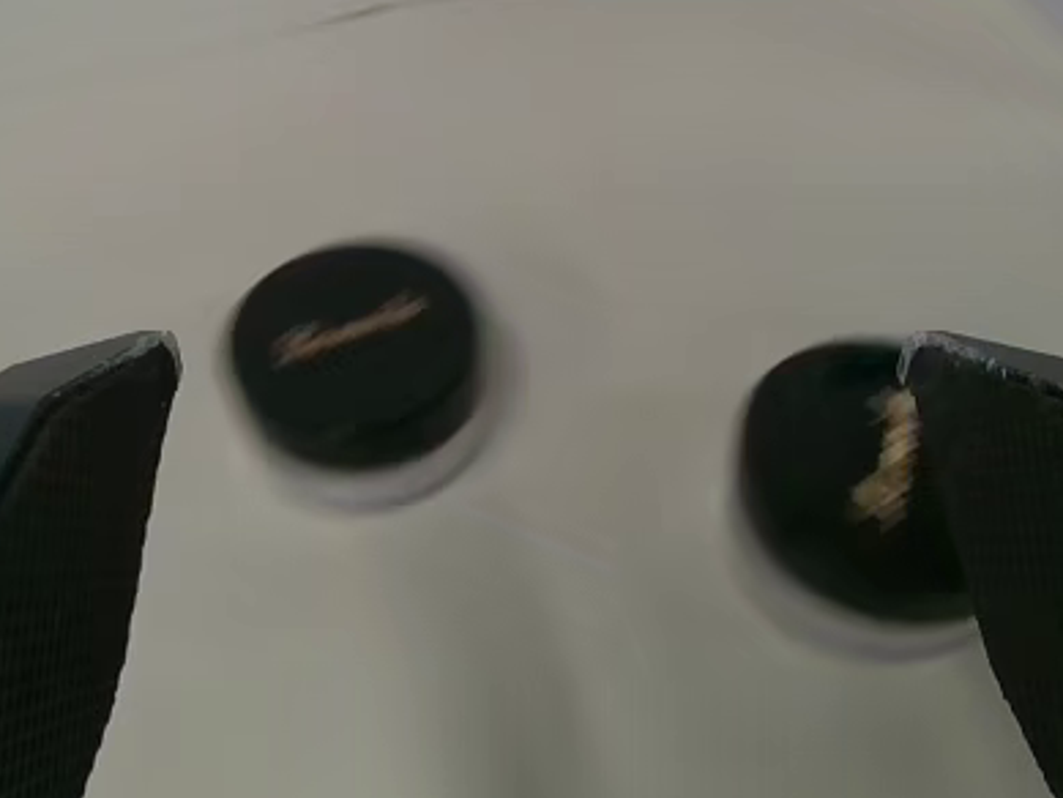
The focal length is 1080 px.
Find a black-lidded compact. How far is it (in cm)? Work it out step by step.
Position in the image: (353, 340)
Endpoints: (352, 244), (360, 506)
Size in pixels = √((360 - 352)² + (506 - 244)²) = 262 px
True size ≈ 5.6 cm
Depth = focal length · true size / size in pixels = 1080 · 5.6 / 262 = 23.1 cm
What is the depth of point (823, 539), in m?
0.176
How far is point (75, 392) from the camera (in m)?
0.078
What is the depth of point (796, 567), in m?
0.180
